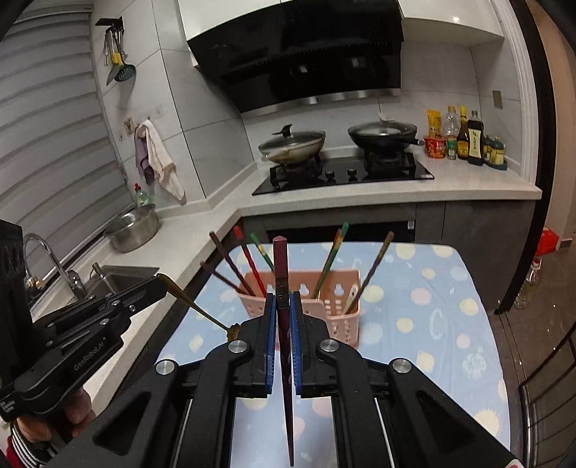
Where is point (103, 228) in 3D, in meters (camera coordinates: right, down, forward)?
(-0.872, -0.034, 0.856)

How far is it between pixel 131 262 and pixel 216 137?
68.6 cm

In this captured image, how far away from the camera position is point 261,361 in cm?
7.2

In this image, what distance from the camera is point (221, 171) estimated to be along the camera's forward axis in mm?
1066

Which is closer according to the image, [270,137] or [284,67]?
[284,67]

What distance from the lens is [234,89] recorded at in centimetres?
104.0

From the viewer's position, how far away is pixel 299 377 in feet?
0.216

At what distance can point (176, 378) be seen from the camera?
0.059 metres

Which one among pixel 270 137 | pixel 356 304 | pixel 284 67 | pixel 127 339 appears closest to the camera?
pixel 356 304

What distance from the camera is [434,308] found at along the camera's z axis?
0.390 meters

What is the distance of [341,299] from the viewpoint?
1.242 feet

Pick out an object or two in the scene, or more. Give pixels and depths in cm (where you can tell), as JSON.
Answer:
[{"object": "desk", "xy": [452, 329], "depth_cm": 33.4}, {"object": "dark red chopstick", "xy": [282, 276], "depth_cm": 11.0}, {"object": "thin gold spoon", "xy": [203, 312]}]

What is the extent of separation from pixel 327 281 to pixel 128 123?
1095mm

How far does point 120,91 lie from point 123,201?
0.566 m

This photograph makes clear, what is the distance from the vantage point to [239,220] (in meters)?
0.937

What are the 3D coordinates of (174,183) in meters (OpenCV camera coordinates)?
(-0.489, -0.221, 0.919)

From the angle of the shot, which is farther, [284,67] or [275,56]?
[284,67]

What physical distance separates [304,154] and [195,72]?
662 mm
